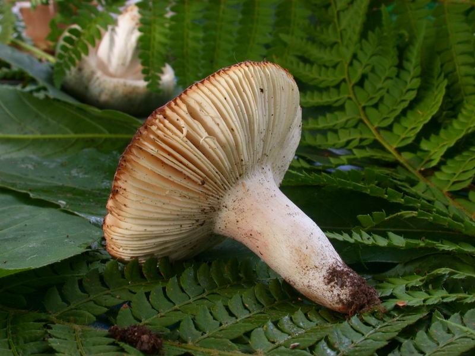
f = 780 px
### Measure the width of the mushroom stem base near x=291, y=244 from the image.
2.1 cm

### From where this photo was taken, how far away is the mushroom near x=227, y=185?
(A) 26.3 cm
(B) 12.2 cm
A

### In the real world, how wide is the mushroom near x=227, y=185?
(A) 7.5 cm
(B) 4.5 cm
A

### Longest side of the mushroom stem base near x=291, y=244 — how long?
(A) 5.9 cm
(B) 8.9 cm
A

